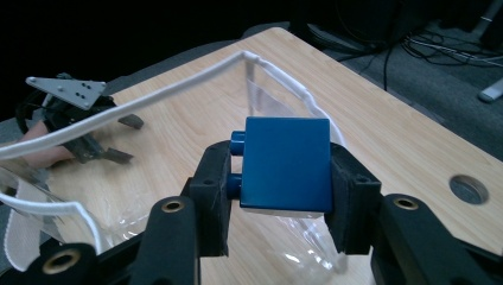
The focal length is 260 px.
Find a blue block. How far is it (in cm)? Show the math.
Pixel: (287, 181)
Opposite edges: (284, 210), (286, 118)
Apparent size = sqrt((286 - 284)^2 + (210 - 118)^2) = 92 px
Real size ≈ 3.4 cm
Distance from the camera = focal length * real size / apparent size = 260 * 3.4 / 92 = 9.6 cm
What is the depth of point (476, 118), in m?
1.313
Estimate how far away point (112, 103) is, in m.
0.449
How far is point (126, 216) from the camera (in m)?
0.372
